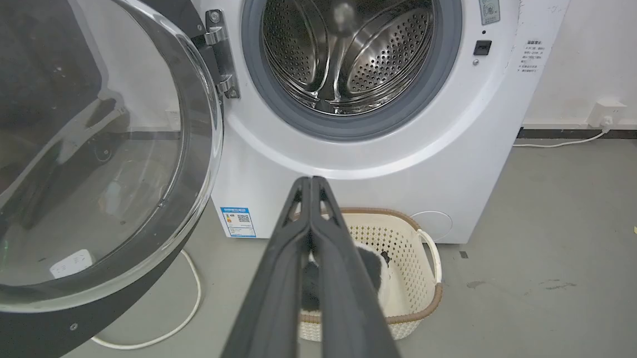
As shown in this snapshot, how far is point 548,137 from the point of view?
3.349ft

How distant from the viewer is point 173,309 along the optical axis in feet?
1.982

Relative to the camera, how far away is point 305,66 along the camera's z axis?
769 millimetres

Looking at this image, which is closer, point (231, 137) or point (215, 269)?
point (231, 137)

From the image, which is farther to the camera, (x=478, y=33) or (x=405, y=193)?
(x=405, y=193)

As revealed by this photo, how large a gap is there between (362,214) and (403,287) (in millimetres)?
171

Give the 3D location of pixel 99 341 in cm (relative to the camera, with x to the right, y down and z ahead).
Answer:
(-45.3, 33.7, 55.0)

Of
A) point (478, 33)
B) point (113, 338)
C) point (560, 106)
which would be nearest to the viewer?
point (478, 33)

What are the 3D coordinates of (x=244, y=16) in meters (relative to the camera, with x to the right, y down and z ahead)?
(-0.113, -0.247, 0.400)

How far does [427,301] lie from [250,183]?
405mm

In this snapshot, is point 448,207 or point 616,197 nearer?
point 448,207

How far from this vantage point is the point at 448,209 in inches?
23.29

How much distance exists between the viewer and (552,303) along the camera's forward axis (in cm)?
56.9

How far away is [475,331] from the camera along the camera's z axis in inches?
21.28

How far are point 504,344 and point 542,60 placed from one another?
516mm

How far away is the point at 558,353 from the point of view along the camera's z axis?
49.5 cm

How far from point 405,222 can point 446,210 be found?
100 millimetres

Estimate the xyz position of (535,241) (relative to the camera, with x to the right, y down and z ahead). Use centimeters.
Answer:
(56.2, 16.3, 69.1)

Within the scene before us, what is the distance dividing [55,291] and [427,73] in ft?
1.749

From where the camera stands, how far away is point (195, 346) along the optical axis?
54.4cm

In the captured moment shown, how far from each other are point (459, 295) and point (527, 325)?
0.133 metres

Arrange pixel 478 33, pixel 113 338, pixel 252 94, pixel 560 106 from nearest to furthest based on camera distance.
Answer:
pixel 478 33 → pixel 252 94 → pixel 113 338 → pixel 560 106

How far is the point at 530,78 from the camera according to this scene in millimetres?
402
